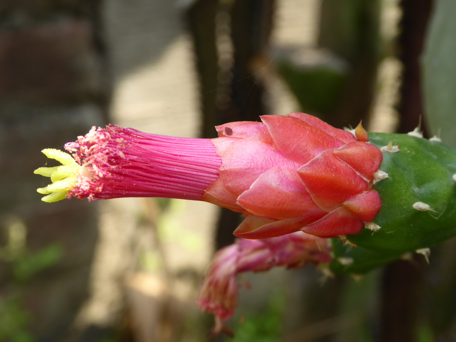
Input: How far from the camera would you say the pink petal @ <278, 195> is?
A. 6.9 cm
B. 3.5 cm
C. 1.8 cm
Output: A
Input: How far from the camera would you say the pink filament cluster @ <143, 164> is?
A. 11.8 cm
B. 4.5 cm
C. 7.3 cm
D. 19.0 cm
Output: C
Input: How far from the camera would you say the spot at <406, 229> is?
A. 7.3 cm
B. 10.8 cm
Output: A
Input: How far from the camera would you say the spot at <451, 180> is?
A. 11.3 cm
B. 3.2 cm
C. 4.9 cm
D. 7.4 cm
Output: D
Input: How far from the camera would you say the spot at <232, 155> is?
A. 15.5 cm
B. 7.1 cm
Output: B
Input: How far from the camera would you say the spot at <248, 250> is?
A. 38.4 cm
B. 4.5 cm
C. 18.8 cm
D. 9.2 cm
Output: D
